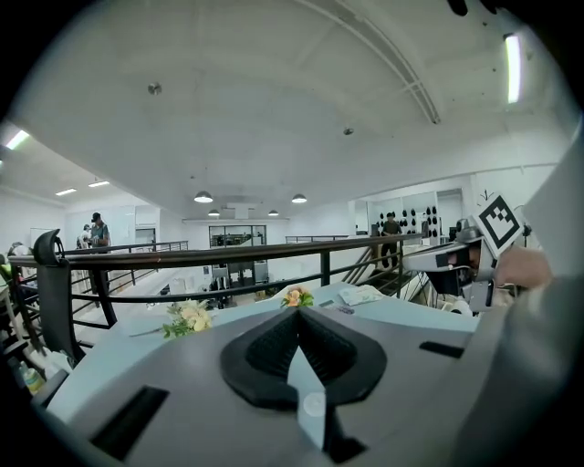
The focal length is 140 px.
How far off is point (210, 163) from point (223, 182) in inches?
41.77

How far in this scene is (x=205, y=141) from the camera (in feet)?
8.193

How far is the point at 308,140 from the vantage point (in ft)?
9.995

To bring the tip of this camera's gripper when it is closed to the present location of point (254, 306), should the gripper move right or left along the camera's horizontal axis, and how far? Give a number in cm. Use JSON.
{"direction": "left", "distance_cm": 19.2}

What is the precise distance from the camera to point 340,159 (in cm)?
385.5

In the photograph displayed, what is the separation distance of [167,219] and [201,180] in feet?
7.193

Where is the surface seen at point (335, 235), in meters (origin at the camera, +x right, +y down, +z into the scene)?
(1.469, -0.036, 4.836)

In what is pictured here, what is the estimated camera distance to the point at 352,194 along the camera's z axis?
3733mm

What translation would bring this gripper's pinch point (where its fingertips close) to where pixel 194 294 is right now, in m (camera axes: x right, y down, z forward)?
(-0.511, 0.237, 0.469)

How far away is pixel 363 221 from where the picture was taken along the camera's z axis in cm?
474.4

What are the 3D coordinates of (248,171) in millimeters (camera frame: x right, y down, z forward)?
(-1462, -2081, 4055)

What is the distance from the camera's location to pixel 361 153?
3289 millimetres

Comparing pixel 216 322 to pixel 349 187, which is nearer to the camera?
pixel 216 322

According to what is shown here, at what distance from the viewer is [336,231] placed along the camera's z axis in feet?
15.886

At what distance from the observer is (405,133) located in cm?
225.1

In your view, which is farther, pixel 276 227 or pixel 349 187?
pixel 276 227

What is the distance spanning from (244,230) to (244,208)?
3.730ft

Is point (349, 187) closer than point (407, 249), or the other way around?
point (407, 249)

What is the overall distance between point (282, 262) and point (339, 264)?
343.1 centimetres

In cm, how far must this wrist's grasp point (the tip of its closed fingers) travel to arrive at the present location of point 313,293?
65.7

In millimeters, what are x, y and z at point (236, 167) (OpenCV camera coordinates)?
(-1731, -2093, 3716)

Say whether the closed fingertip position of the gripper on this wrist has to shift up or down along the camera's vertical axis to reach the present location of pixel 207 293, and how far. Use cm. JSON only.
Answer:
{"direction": "down", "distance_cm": 23.3}

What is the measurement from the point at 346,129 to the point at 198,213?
6.421m

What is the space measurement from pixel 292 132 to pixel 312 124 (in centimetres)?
50.5

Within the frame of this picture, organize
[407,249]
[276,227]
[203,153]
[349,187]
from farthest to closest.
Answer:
[276,227] > [349,187] > [203,153] > [407,249]

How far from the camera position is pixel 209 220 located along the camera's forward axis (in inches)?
232.27

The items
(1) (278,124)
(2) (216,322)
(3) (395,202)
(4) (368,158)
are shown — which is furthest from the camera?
(3) (395,202)
